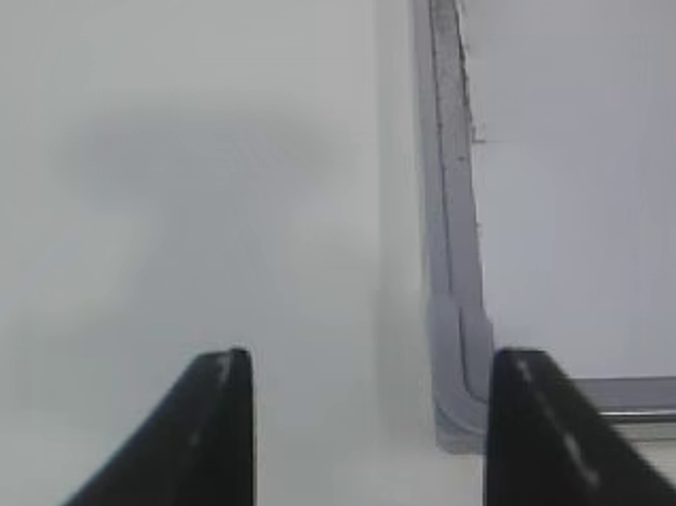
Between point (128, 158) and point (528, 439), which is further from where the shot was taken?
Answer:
point (128, 158)
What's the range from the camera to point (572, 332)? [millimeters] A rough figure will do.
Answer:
350 mm
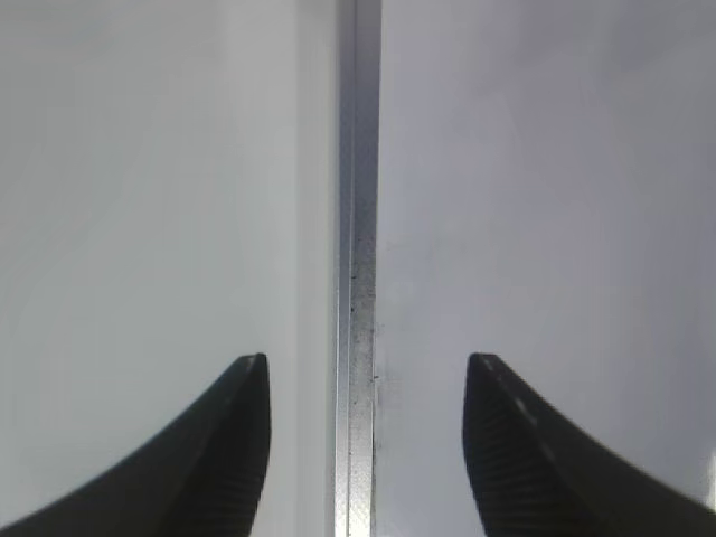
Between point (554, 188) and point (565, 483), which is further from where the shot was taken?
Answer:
point (554, 188)
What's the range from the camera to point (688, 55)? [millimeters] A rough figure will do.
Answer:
255 mm
